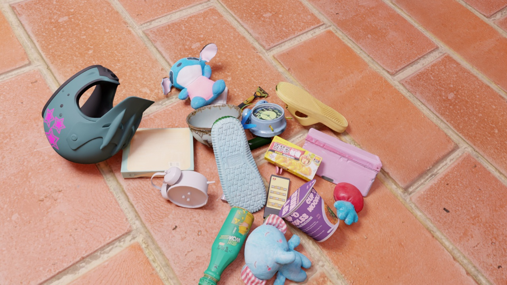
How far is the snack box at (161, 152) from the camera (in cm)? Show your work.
Endpoints: (122, 152), (193, 152)
Actual span ≈ 20.0 cm
Span in the image = 193 - 122 = 71 px
Focal length ≈ 360 px
Distance from the camera = focal length · actual span / span in the image = 360 · 20.0 / 71 = 101.4 cm
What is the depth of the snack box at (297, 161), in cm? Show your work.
Endpoints: (268, 147), (317, 170)
Actual span ≈ 15.5 cm
Span in the image = √((317 - 268)² + (170 - 147)²) = 54 px
Distance from the camera = focal length · actual span / span in the image = 360 · 15.5 / 54 = 103.3 cm
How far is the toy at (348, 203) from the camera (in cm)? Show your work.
Endpoints: (348, 183), (348, 225)
Actual span ≈ 11.6 cm
Span in the image = 225 - 183 = 42 px
Distance from the camera = focal length · actual span / span in the image = 360 · 11.6 / 42 = 99.4 cm
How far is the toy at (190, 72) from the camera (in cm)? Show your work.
Endpoints: (164, 94), (223, 80)
Actual span ≈ 18.9 cm
Span in the image = √((223 - 164)² + (94 - 80)²) = 61 px
Distance from the camera = focal length · actual span / span in the image = 360 · 18.9 / 61 = 111.5 cm
